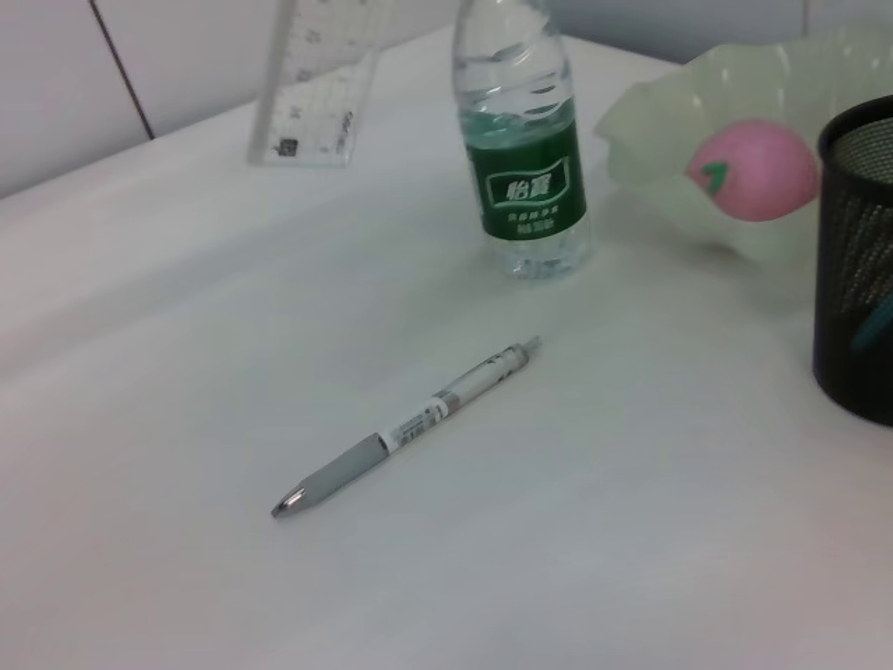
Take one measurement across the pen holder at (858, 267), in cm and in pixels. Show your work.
Actual size: about 11.8 cm
Edge pixels: (853, 108), (853, 413)
Size in the image = 413 - 108 = 305 px
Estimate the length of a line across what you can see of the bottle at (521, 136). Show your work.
Actual size: about 5.8 cm
Edge pixels: (464, 144), (576, 130)
Size in the image = sqrt((576 - 464)^2 + (144 - 130)^2) = 113 px
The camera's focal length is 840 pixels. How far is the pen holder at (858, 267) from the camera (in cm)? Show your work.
Distance from the camera = focal length * actual size / size in the image = 840 * 11.8 / 305 = 32.5 cm
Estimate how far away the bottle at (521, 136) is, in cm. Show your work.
Distance from the camera = focal length * actual size / size in the image = 840 * 5.8 / 113 = 43.1 cm
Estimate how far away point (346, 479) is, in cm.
36.7
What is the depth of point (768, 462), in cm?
33.0
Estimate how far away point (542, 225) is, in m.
0.446
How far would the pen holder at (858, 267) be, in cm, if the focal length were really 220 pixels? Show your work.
Distance from the camera = focal length * actual size / size in the image = 220 * 11.8 / 305 = 8.5 cm
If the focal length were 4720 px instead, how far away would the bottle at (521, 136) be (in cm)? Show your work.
Distance from the camera = focal length * actual size / size in the image = 4720 * 5.8 / 113 = 242.3 cm
